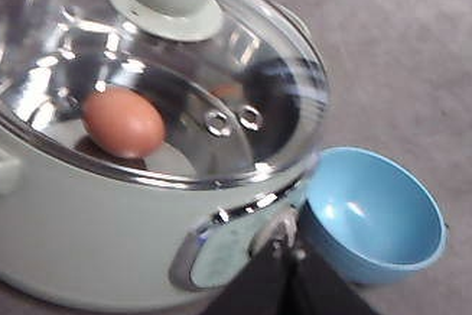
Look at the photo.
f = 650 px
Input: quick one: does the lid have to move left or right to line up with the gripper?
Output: right
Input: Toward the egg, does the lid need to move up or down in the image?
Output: down
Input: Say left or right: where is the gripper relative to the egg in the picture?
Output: right
